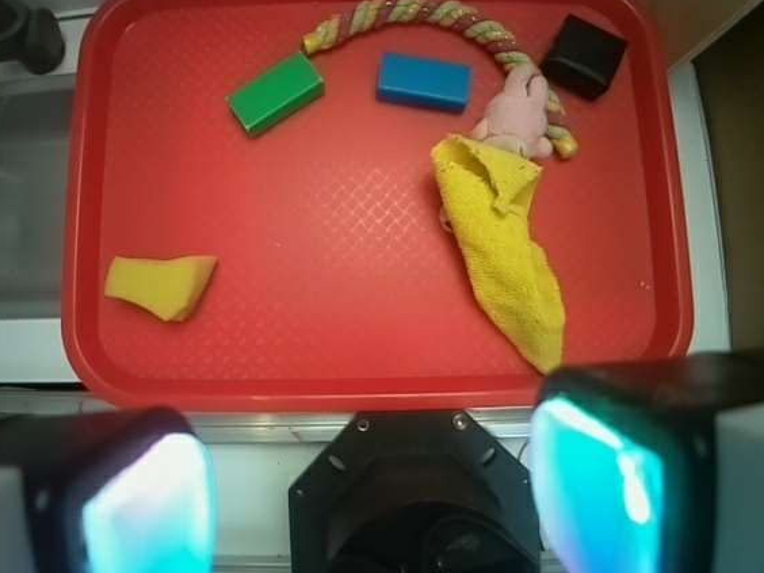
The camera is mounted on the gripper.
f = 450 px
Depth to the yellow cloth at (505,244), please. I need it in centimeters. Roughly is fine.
26 cm.
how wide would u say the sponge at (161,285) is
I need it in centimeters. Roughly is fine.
4 cm.
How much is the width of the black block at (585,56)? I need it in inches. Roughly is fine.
2 in.
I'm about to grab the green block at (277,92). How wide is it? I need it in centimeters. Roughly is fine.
3 cm.
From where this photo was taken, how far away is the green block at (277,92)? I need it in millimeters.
293 mm.
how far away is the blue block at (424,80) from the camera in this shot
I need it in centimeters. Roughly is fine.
29 cm.
